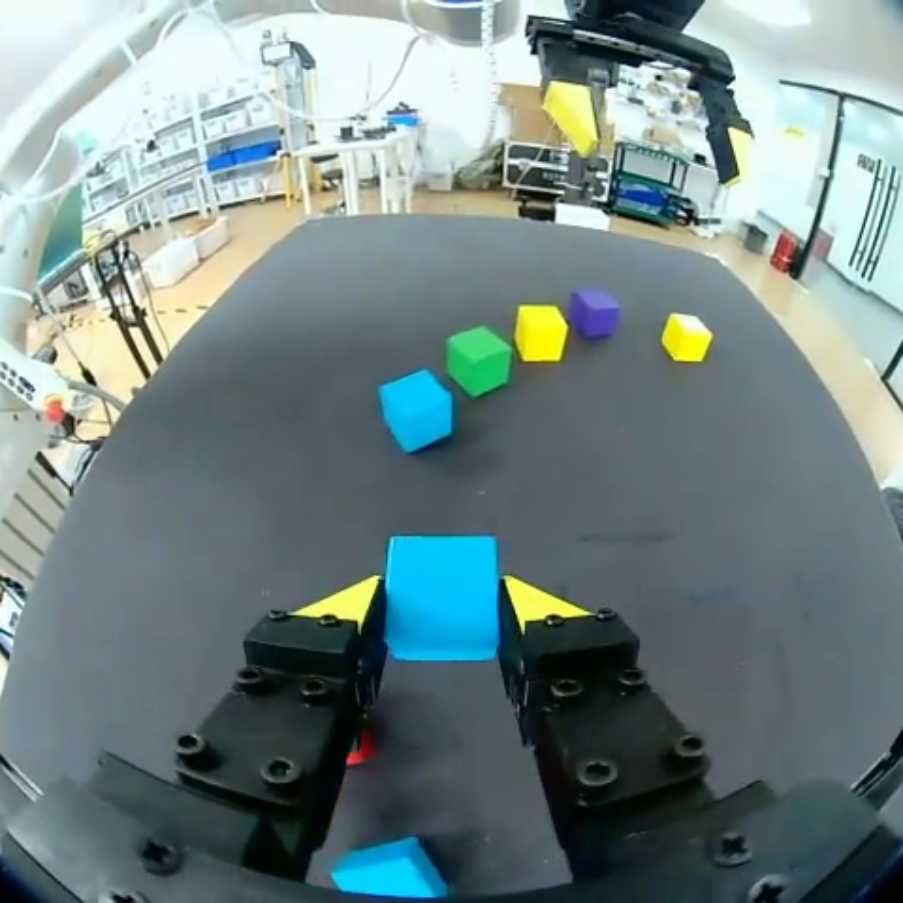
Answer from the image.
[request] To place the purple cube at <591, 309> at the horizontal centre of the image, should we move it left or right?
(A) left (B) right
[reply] A
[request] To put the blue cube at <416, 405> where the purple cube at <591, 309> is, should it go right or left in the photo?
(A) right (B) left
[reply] A
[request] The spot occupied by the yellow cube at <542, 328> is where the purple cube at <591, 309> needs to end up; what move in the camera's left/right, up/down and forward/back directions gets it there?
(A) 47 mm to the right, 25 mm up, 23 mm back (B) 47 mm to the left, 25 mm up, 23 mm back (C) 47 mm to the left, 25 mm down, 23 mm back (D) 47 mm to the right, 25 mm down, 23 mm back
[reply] C
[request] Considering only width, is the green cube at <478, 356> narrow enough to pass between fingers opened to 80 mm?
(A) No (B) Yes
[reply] B
